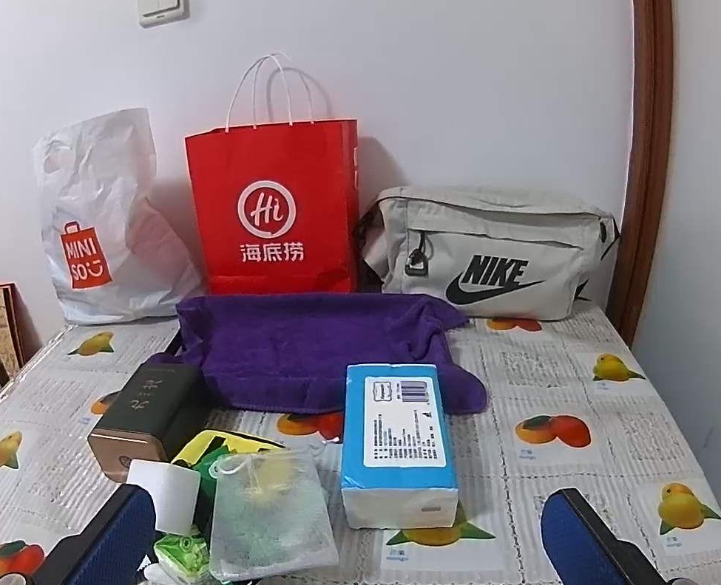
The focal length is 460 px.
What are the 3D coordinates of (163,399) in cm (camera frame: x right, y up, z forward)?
(-18.8, -9.7, 39.5)

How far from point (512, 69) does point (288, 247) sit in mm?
463

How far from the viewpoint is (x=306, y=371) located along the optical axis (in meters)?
0.535

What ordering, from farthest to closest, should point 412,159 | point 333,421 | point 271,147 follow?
1. point 412,159
2. point 271,147
3. point 333,421

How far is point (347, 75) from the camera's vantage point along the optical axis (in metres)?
0.671

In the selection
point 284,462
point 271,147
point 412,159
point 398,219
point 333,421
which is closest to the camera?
point 284,462

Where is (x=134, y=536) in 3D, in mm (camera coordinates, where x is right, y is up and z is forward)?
(-53, -55, 85)

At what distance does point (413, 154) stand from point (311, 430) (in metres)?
0.478

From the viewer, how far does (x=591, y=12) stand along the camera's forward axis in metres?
0.595

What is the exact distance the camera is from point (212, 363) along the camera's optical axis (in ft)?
1.818

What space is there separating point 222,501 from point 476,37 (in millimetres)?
719

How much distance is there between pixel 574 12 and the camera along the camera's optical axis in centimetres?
60.0

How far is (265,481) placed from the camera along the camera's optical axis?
1.025ft

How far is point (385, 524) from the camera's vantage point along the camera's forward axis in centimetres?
33.1

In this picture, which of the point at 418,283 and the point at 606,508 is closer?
the point at 606,508

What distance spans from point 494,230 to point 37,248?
888 mm

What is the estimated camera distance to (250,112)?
696 mm

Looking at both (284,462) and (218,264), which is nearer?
(284,462)

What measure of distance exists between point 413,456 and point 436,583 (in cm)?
10.3

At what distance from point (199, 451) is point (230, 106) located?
0.564 metres

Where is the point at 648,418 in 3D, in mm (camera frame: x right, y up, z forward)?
(340, -135, 443)

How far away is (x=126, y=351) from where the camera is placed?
1.929 ft
